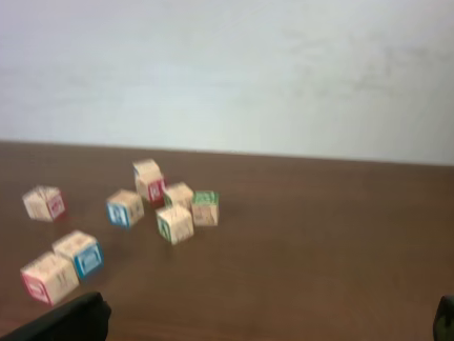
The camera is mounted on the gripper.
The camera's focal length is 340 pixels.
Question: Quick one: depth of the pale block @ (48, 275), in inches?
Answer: Roughly 12.0 inches

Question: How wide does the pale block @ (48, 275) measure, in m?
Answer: Roughly 0.047 meters

